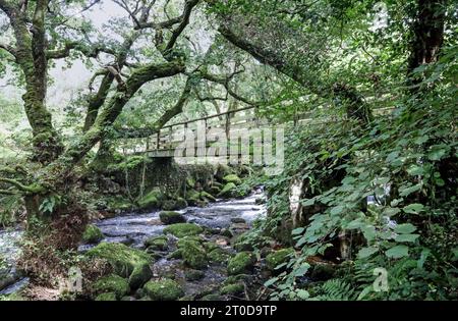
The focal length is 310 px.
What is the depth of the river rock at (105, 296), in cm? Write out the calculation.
Edge pixels: (94, 299), (116, 299)
Physical size ≈ 34.5 cm
Size in the image = 116 - 94 = 22 px
Depth = focal length × physical size / size in the image = 310 × 34.5 / 22 = 486.1 cm
